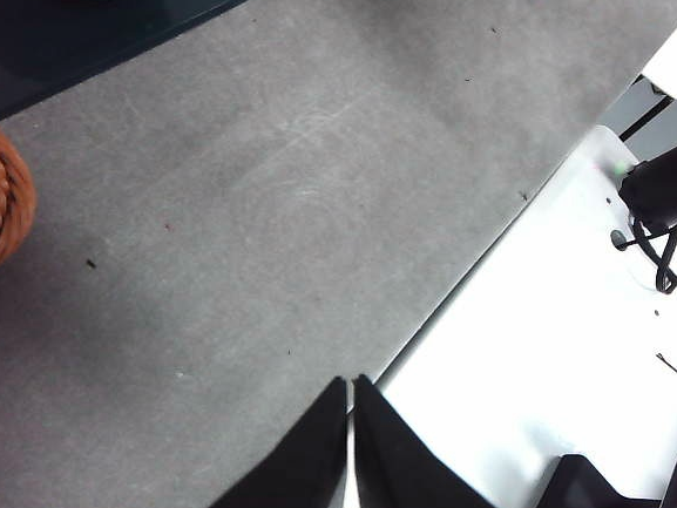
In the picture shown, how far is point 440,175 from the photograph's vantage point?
1.301ft

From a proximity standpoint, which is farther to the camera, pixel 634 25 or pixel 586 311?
pixel 634 25

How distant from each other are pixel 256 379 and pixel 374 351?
0.077 m

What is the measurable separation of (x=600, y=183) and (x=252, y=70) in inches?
12.70

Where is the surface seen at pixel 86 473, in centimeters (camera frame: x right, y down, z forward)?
(-11.4, 10.0, 24.4)

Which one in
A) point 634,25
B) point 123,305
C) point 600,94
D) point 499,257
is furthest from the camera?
point 634,25

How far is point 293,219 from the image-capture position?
13.01 inches

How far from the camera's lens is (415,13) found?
44.0cm

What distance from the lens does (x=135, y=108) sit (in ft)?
1.012

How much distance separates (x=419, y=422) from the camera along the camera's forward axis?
1.066ft

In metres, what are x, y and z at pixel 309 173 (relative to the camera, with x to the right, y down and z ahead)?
(-0.019, -0.052, 0.346)

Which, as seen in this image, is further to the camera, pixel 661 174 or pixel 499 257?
pixel 661 174

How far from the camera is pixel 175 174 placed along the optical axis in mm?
306

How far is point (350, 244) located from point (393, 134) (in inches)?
3.88

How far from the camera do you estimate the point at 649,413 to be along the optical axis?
1.362 feet

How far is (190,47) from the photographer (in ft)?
1.104

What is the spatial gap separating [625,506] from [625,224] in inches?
9.46

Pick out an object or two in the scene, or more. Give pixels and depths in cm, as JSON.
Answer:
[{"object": "white ledge", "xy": [577, 334], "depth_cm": 40.7}]
